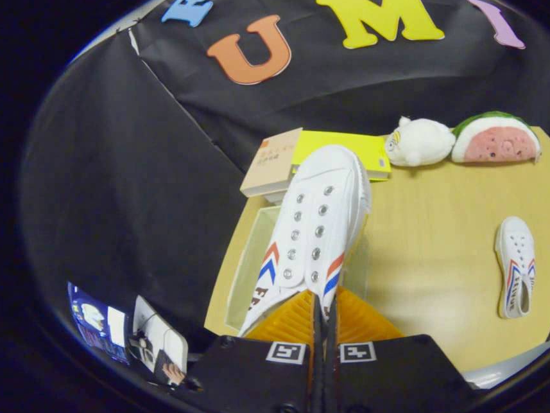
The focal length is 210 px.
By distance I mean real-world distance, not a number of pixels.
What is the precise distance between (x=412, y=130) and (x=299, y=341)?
0.55 m

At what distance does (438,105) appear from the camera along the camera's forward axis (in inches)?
17.96

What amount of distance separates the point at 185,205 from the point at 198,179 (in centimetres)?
15.0

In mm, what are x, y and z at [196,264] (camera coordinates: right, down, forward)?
(-409, 325, 949)

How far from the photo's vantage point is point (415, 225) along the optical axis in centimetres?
37.1

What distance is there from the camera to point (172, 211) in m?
0.86

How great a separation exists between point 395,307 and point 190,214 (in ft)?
2.94

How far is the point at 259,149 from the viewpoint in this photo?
66.3 cm

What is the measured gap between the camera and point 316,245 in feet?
0.44

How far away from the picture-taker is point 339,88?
0.56 meters

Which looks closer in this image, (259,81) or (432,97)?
(432,97)

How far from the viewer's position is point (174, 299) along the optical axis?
0.86 metres

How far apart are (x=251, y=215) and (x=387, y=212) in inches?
16.14

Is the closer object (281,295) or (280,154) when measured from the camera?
(281,295)

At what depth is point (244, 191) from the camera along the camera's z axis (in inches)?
22.99

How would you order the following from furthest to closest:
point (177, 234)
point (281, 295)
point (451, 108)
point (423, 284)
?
point (177, 234)
point (451, 108)
point (423, 284)
point (281, 295)

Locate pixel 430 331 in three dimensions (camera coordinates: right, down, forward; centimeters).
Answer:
(24.9, 26.3, 21.7)

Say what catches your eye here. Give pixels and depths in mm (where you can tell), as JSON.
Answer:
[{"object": "white canvas shoe", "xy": [314, 223]}, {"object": "tan book", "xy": [271, 163], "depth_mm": 575}, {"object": "wooden table", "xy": [438, 237], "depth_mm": 323}, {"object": "watermelon-slice plush", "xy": [496, 139], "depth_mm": 244}, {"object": "clear storage box", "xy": [250, 256]}, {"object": "white plush toy", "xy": [420, 140], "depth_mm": 387}]
